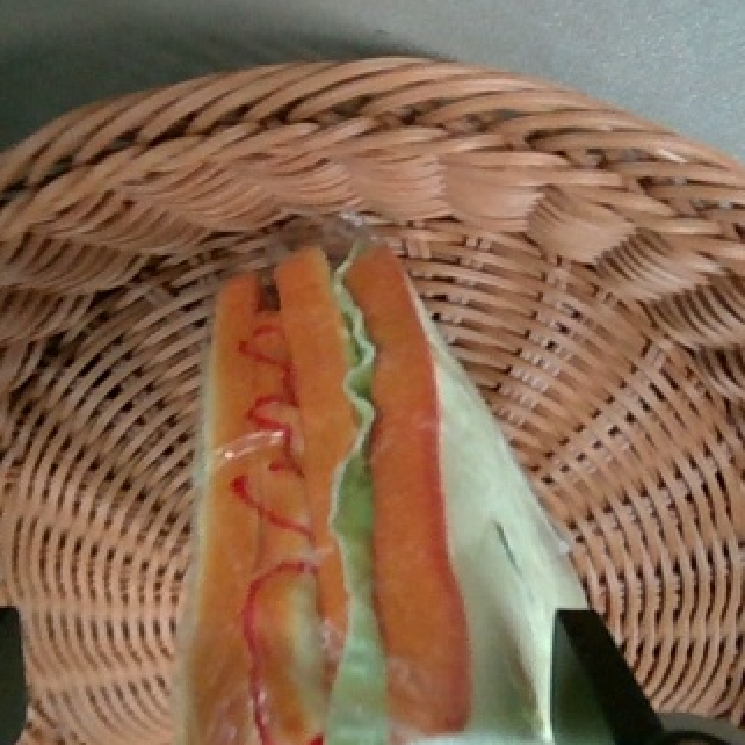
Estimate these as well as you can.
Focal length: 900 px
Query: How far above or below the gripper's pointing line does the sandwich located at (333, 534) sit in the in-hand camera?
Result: Up by 1 in
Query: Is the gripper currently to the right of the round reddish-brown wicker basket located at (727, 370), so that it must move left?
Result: No
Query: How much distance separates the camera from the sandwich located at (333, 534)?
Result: Around 6 in
